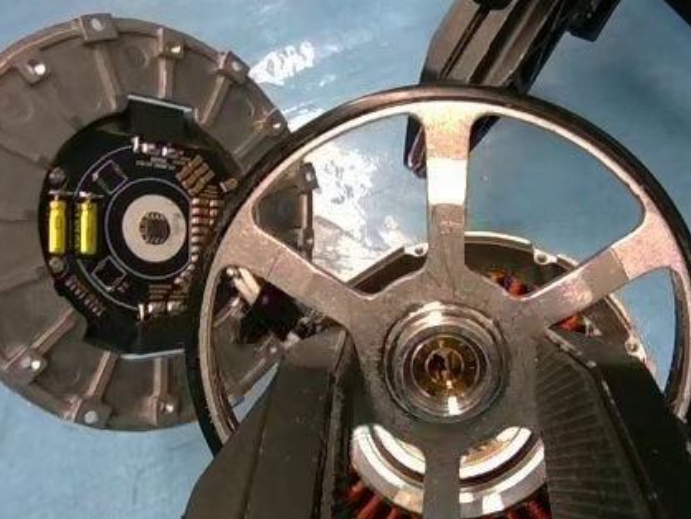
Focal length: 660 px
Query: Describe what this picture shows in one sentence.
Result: Dark gripper fingers are at a metal spoked wheel with a black rim, above a part with copper-coloured windings, while a round grey housing with a circuit board lies on a blue surface to the left.
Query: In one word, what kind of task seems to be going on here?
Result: assembly
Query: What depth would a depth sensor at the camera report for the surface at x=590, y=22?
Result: 7.9 in
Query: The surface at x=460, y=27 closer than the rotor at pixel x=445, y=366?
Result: nope
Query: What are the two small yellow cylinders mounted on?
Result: a black circuit board
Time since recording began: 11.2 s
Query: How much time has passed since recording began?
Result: 11.2 s
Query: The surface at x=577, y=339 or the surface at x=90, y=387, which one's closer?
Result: the surface at x=577, y=339
